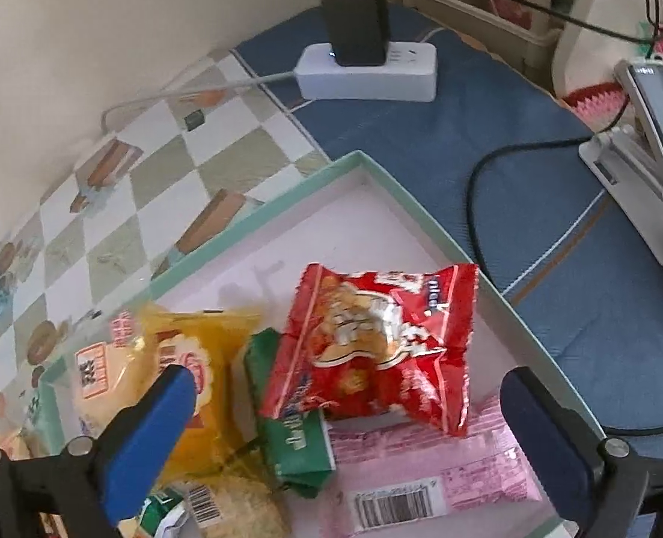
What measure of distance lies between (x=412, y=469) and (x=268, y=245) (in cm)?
15.9

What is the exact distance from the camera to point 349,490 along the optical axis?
136mm

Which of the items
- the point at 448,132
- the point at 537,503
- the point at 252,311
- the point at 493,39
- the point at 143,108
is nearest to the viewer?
the point at 537,503

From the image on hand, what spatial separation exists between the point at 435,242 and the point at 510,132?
0.393 ft

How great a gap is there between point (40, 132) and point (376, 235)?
15.42 inches

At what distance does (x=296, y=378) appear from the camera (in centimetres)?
14.9

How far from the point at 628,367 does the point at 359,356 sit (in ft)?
0.525

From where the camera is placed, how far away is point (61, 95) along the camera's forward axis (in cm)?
29.2

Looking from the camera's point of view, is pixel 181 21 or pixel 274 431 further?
pixel 181 21

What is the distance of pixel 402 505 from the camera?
0.128 meters

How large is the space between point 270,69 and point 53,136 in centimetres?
26.4

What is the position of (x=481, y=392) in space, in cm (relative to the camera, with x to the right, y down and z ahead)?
(7.6, 6.4, 17.0)

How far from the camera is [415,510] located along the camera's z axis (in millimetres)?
126

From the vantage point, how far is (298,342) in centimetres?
15.8

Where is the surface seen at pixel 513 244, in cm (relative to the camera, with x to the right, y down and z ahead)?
(10.9, -1.4, 20.2)

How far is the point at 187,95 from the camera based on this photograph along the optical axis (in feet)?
1.084

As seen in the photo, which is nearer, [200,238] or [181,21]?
[200,238]

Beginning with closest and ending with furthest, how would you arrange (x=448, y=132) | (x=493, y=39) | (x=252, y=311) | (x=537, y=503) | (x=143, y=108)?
(x=537, y=503) → (x=252, y=311) → (x=448, y=132) → (x=493, y=39) → (x=143, y=108)

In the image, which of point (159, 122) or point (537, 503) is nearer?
point (537, 503)

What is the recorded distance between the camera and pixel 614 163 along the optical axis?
0.200 metres

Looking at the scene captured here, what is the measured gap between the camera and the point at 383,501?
0.427ft

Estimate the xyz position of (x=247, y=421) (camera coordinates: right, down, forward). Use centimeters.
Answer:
(-4.4, 7.8, 17.6)

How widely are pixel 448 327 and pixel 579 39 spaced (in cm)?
24.8
